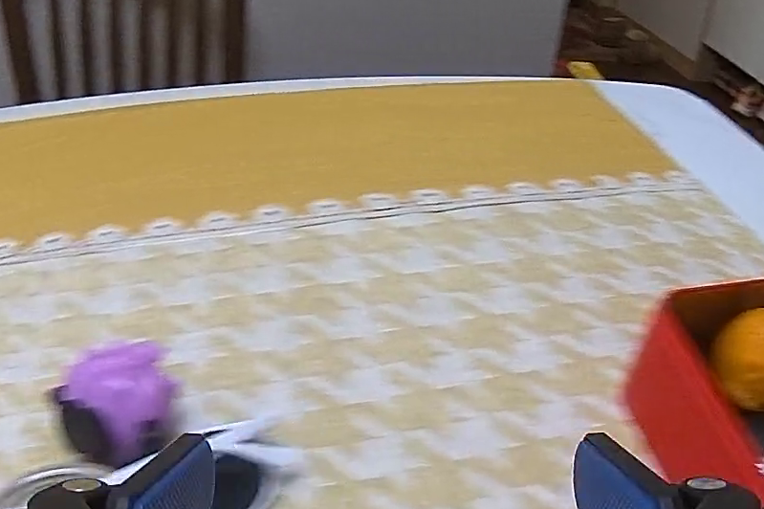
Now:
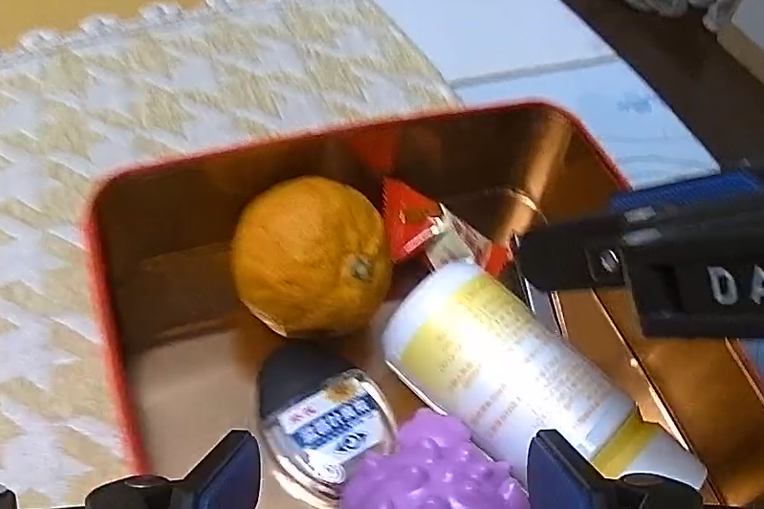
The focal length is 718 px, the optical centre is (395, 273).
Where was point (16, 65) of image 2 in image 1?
[467, 210]
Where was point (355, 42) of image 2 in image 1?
[710, 223]
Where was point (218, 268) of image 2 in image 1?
hidden
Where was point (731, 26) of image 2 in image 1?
out of view
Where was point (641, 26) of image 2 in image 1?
out of view
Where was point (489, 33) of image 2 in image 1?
out of view
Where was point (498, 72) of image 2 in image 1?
out of view
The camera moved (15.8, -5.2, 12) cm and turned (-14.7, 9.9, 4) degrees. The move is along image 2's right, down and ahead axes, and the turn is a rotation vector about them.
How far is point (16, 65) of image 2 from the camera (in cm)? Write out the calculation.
Match in image 1: (467, 210)
Lens distortion: too large to triangulate
Depth by eye ≈ 32.6 cm
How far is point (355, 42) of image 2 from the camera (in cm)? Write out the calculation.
Match in image 1: (710, 223)
Lens distortion: too large to triangulate
Depth by eye ≈ 37.4 cm
